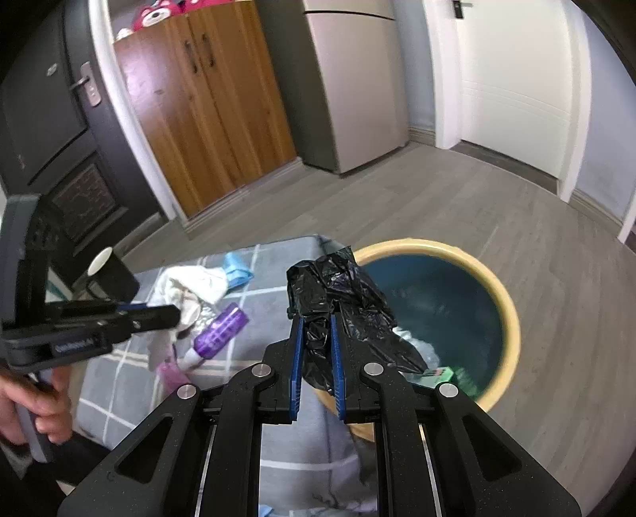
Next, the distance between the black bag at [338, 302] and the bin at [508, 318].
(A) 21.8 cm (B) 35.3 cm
(A)
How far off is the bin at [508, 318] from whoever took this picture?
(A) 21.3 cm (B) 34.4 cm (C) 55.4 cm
(A)
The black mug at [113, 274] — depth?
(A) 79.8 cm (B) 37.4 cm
(B)
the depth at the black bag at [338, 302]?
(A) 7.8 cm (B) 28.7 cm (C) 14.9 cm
(C)
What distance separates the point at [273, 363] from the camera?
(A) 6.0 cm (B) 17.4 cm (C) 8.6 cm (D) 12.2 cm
(C)
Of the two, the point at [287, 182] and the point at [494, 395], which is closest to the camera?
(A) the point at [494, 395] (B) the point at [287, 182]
(A)
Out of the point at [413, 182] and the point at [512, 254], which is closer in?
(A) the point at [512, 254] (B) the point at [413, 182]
(A)
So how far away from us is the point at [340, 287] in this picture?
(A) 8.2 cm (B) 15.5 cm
(B)
